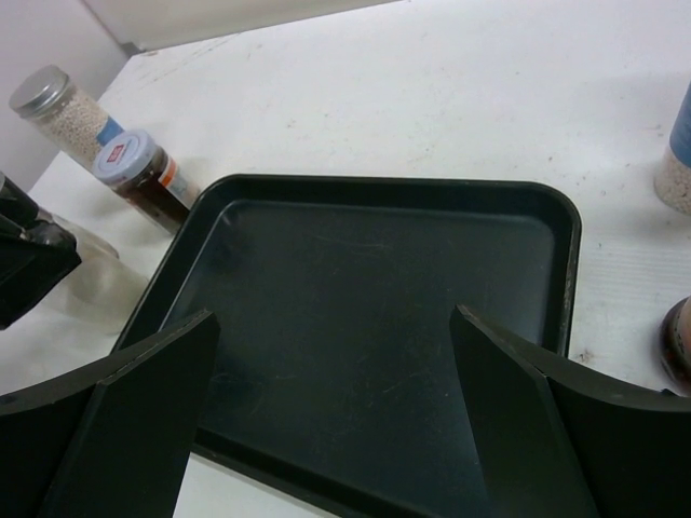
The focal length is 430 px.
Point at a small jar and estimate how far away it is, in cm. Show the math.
Pixel: (133, 164)
Endpoints: (130, 202), (167, 154)
Span in the image = √((167 − 130)² + (202 − 154)²) = 61 px
Real span ≈ 5.6 cm
Depth = focal length × real span ÷ span in the image = 430 × 5.6 ÷ 61 = 39.5 cm
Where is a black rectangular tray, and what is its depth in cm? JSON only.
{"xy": [332, 280], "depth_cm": 34.6}
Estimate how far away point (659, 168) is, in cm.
29.4
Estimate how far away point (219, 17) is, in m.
0.67
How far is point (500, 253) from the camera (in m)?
0.31
